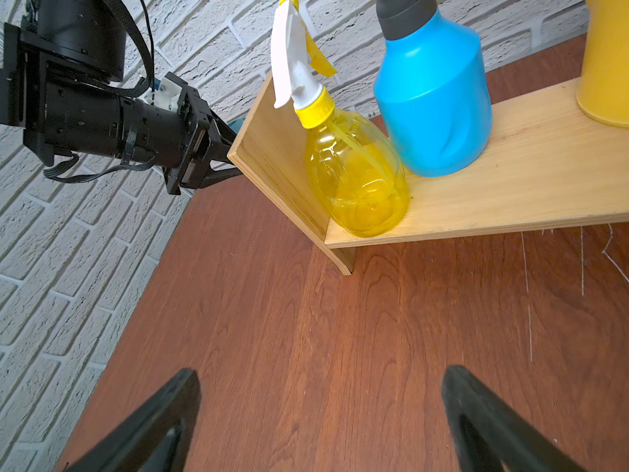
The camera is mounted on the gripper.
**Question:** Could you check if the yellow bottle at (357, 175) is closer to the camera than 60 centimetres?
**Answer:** yes

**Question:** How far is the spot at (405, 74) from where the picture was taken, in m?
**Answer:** 0.214

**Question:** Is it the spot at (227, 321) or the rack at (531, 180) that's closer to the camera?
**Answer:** rack at (531, 180)

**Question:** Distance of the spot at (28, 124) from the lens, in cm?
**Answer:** 21.1

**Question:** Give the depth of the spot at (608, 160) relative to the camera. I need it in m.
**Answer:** 0.200

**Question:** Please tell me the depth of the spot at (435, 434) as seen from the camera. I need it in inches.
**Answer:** 9.5

